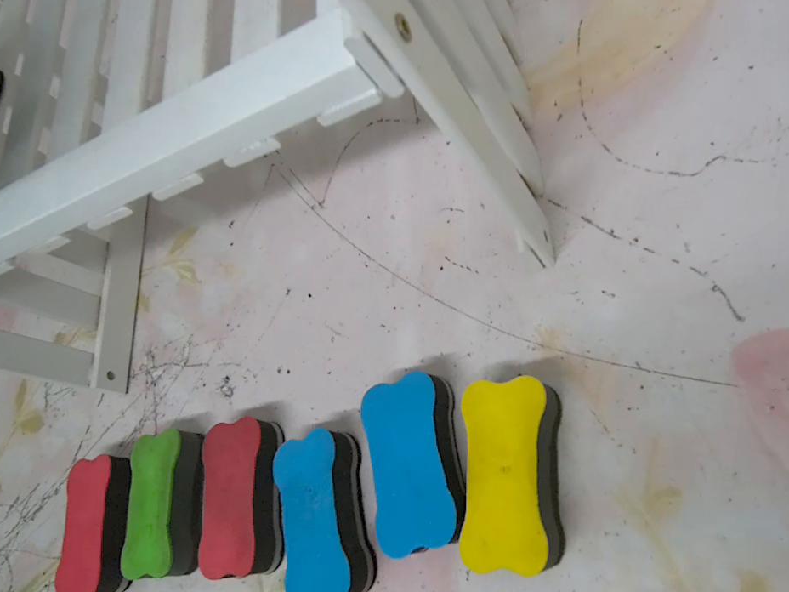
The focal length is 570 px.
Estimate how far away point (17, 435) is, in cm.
40.7
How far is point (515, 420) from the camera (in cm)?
23.0
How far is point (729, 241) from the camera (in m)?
0.232
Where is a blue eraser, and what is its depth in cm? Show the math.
Pixel: (407, 412)
Opposite edges: (372, 469), (456, 459)
Size in pixels = sqrt((456 - 372)**2 + (469 - 459)**2) = 85 px
Physical size ~ 3.9 cm
Depth = focal length * physical size / size in pixels = 570 * 3.9 / 85 = 26.2 cm
